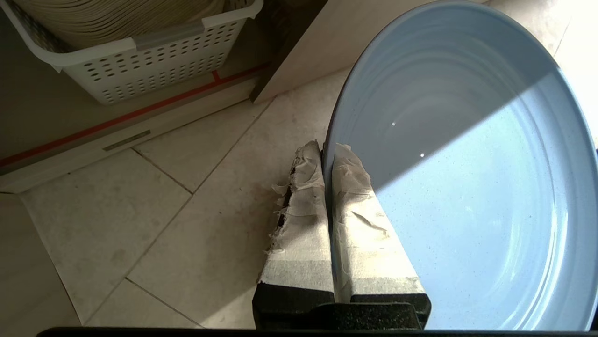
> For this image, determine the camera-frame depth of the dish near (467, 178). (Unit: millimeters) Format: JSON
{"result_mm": 177}
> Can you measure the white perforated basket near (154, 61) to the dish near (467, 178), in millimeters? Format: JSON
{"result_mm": 377}
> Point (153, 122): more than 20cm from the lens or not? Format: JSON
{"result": true}
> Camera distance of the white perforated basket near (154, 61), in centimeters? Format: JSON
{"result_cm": 38.1}
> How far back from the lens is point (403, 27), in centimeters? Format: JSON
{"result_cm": 13.3}
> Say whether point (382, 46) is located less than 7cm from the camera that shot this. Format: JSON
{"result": false}
